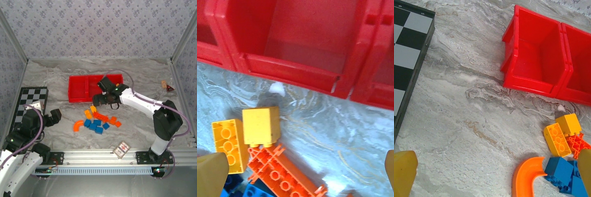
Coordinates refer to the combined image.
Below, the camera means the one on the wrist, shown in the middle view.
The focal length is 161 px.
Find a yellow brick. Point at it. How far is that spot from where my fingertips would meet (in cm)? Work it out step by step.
Where the fingertips would meet: at (306, 159), depth ≈ 9.3 cm
Yellow brick: at (261, 125), depth ≈ 17.1 cm
Ahead = object depth − fingertip depth = 17.1 − 9.3 = 7.8 cm
Right of the fingertips ≈ -4.8 cm
Down from the fingertips ≈ -0.7 cm
Straight-line distance = √(ahead² + right² + down²) = √(7.8² + (-4.8)² + (-0.7)²) = 9.2 cm
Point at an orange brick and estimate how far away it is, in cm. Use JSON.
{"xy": [283, 171], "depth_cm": 18.0}
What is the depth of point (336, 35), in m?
0.186
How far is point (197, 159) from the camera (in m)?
0.081
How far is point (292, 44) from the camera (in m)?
0.193
